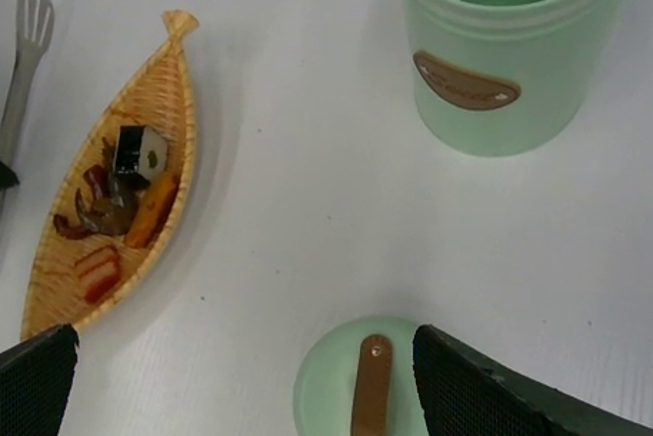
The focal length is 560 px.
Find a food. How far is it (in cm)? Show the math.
Pixel: (157, 200)
Edges: (137, 247), (169, 174)
Size in pixels = sqrt((169 - 137)^2 + (247 - 174)^2) = 80 px
Real size ≈ 6.0 cm
Depth = focal length * real size / size in pixels = 560 * 6.0 / 80 = 42.0 cm
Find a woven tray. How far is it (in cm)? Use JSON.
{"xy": [157, 97], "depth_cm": 43.1}
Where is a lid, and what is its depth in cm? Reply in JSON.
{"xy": [326, 383], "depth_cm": 34.4}
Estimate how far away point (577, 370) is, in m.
0.32
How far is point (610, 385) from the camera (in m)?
0.31
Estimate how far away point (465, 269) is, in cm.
35.4
